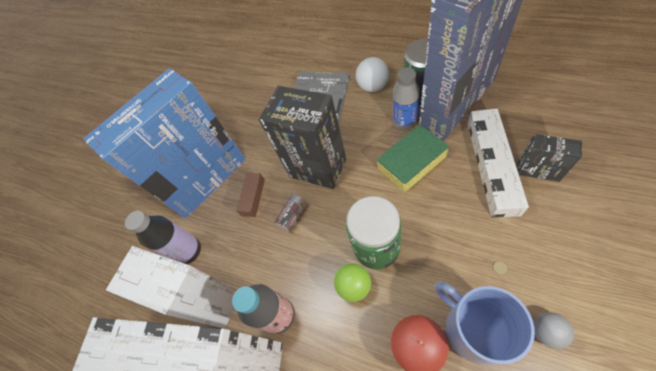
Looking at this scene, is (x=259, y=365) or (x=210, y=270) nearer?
(x=259, y=365)

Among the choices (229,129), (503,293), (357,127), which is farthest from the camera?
(229,129)

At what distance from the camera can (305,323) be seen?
1.739 feet

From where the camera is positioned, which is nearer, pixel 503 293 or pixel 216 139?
pixel 503 293

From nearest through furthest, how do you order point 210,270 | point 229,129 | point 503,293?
point 503,293 < point 210,270 < point 229,129

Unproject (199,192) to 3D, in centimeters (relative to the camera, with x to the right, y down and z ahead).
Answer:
(-24.6, 1.3, 64.8)

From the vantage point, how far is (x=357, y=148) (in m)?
0.668

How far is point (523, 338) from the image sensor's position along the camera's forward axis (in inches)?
16.26

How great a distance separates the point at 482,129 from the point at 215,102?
0.582 m

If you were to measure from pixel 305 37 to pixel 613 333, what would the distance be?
2.707 ft

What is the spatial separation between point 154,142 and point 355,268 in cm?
36.1

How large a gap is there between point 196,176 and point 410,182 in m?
0.386

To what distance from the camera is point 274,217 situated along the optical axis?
627mm

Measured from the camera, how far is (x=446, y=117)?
57.9cm

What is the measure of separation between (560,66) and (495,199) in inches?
14.13

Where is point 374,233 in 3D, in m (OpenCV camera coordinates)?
(0.062, 0.064, 0.451)

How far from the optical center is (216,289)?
0.499 m

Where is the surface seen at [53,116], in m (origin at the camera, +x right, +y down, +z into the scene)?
(-0.709, -0.179, 0.876)

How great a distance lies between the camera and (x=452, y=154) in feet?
2.052

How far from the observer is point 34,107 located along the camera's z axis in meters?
0.908

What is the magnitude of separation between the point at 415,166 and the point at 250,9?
2.275ft

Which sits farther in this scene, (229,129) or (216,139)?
(229,129)

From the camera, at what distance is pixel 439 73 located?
0.516 meters
